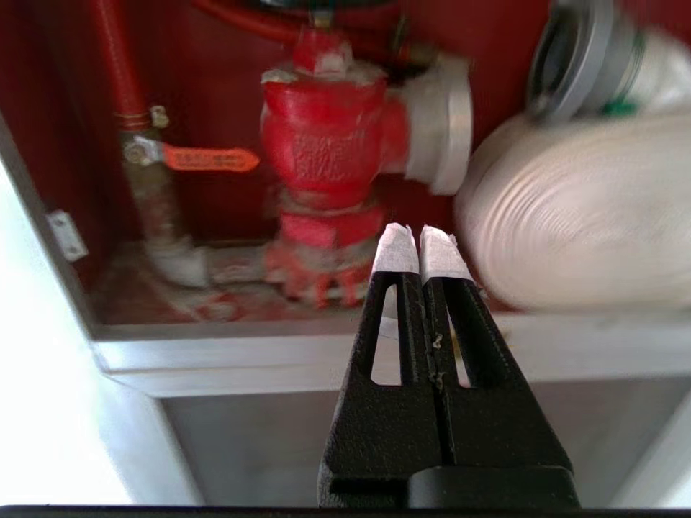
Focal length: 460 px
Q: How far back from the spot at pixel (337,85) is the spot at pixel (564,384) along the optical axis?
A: The gap is 128 mm.
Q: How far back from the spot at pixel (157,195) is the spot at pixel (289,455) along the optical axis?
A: The gap is 114 mm.
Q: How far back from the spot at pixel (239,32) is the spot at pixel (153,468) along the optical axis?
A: The gap is 106 mm.
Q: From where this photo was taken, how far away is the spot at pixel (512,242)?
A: I'd estimate 394 mm.
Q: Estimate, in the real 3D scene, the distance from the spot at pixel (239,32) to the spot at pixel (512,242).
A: My estimate is 302 mm.
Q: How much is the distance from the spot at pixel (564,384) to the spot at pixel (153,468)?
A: Looks like 451 mm.
